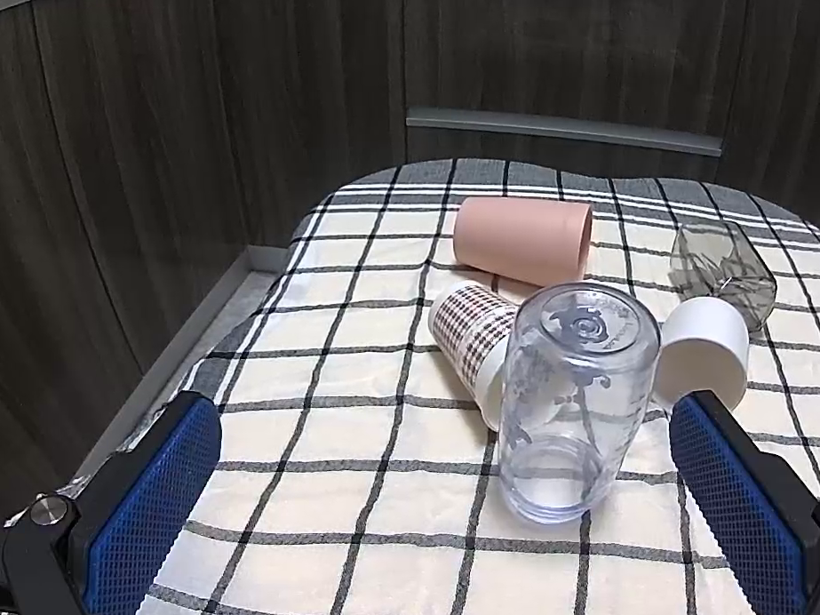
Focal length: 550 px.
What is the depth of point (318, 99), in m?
1.004
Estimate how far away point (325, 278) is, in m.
0.462
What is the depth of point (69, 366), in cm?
66.3
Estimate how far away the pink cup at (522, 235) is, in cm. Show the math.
Physical size ~ 6.7 cm
Edge pixels: (519, 280), (525, 198)
Size in the image = sqrt((525 - 519)**2 + (280 - 198)**2) = 82 px
Distance = focal length * physical size / size in the image = 550 * 6.7 / 82 = 44.9 cm
